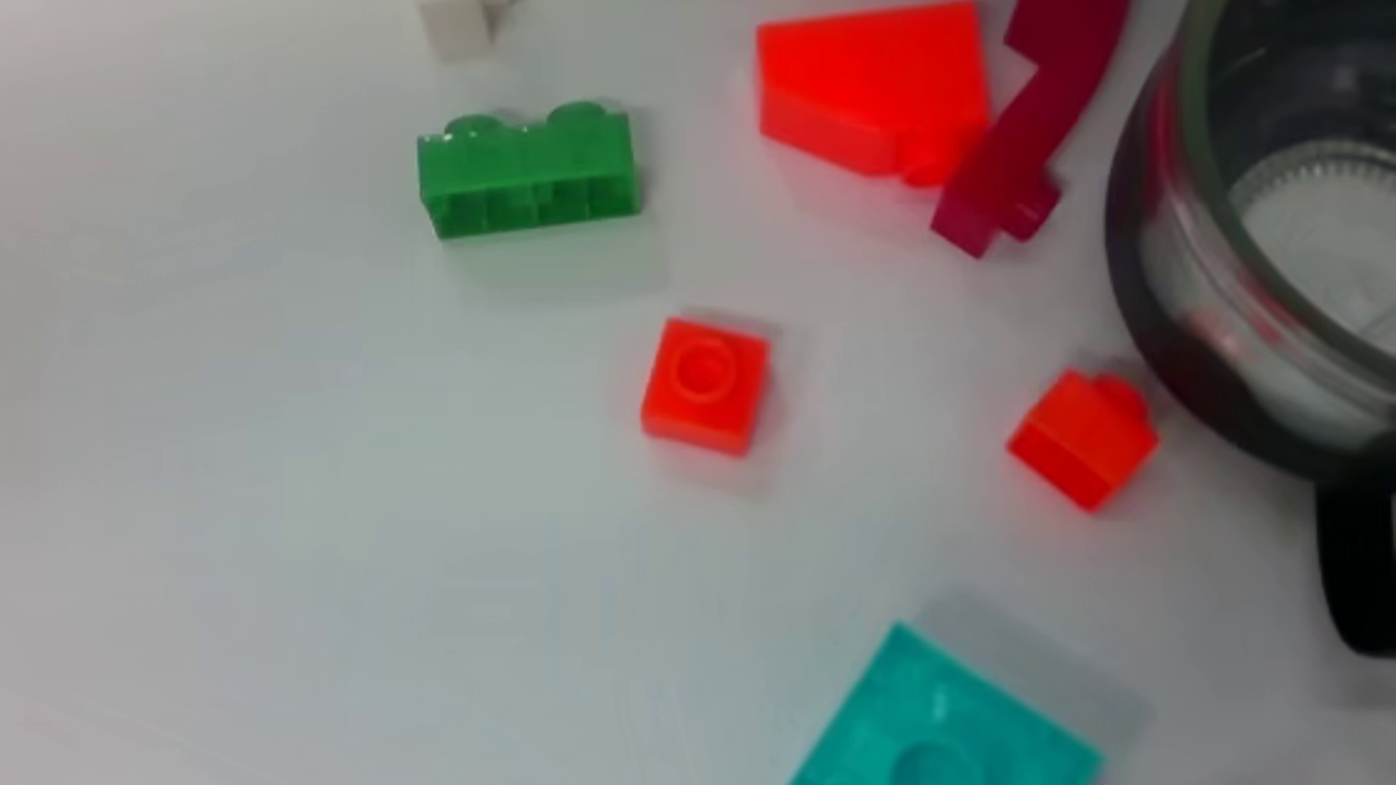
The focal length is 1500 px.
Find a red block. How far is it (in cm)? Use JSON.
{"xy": [704, 396], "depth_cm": 21.5}
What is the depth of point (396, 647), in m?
0.218
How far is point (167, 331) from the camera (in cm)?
23.2
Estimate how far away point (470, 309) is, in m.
0.230
